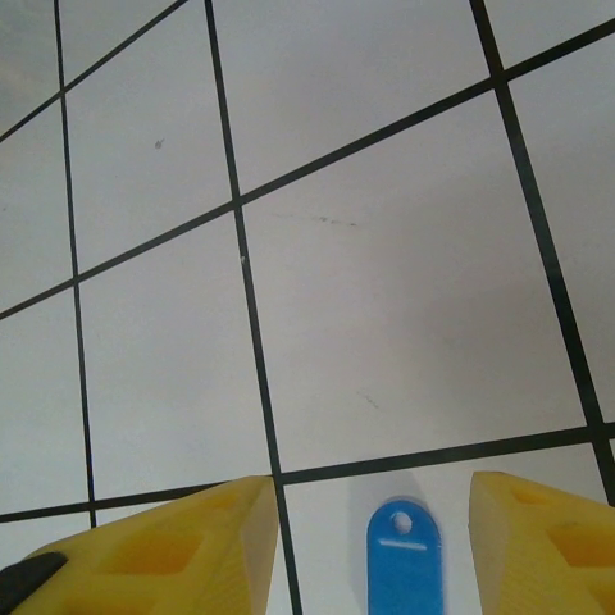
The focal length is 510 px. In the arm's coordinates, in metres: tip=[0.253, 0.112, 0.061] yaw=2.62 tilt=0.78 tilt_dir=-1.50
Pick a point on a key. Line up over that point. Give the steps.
Key: pixel (402, 565)
Going straight down, the gripper lands at: (464, 463)
Gap right in the picture: about -0.019 m
Gap up in the picture: about -0.028 m
Picture right, in the arm's axes = (cos(yaw), sin(yaw)) = (cos(2.62), sin(2.62)) = (-0.867, 0.498)
Picture up, in the arm's axes = (-sin(yaw), cos(yaw)) = (-0.498, -0.867)
Move = gap right * picture right + gap up * picture up = -0.019 * (-0.867, 0.498) + (-0.028) * (-0.498, -0.867) = (0.030, 0.015) m
New position = tip + move = (0.253, 0.112) + (0.030, 0.015) = (0.283, 0.127) m
Length of the move = sqrt(0.030^2 + 0.015^2) = 0.034 m
Lined up before the move (within 0.02 m)? 0.034 >= 0.02, so no
